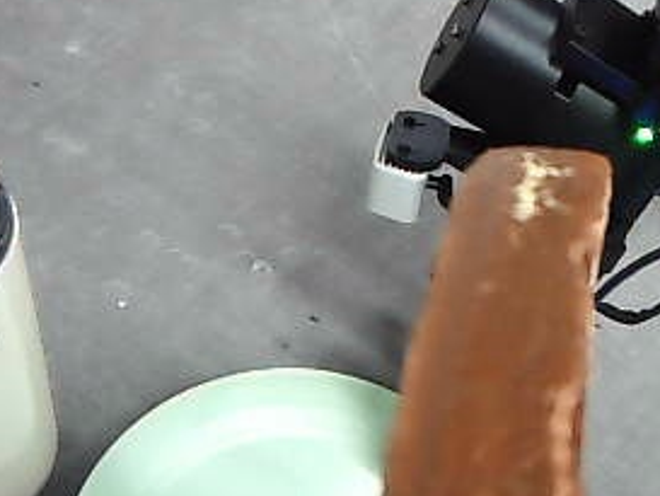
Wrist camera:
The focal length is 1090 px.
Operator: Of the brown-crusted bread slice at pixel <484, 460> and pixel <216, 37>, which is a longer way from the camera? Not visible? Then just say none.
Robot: pixel <216, 37>
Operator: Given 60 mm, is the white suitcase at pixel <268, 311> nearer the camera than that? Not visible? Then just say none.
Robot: none
